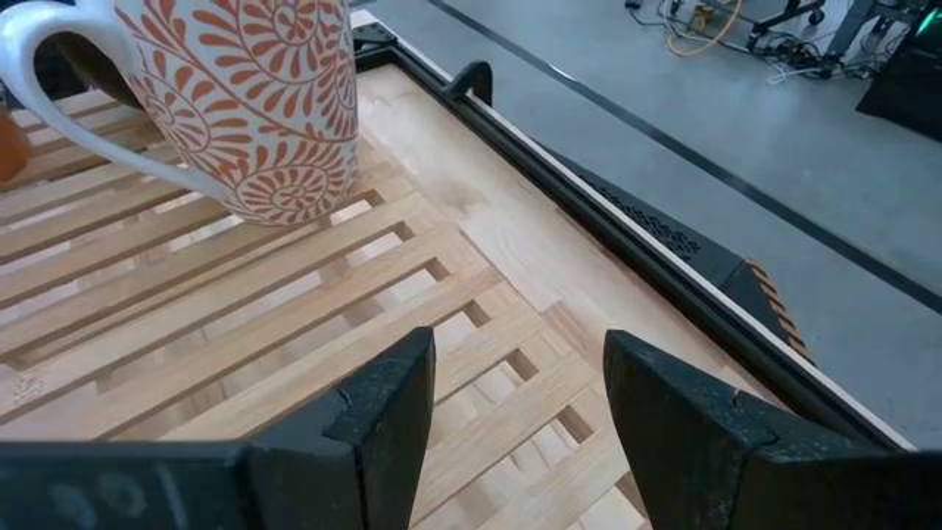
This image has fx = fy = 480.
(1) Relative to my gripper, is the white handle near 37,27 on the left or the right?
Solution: Left.
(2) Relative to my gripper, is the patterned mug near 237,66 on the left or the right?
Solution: Left.
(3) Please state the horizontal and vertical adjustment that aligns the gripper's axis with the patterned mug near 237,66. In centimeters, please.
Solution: 8.5 cm to the left, 6.2 cm up.
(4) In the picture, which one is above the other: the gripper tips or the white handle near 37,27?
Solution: The white handle near 37,27.
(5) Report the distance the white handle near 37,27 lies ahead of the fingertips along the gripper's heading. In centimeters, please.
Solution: 4.4 cm.
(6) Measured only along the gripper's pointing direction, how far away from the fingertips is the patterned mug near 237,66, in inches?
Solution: 2.5 in.
